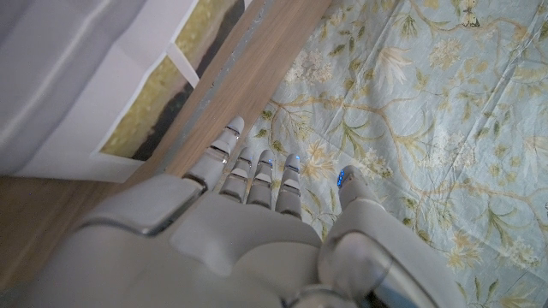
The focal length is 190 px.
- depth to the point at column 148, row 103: 0.144m.
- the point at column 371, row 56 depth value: 0.510m.
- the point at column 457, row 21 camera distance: 0.505m.
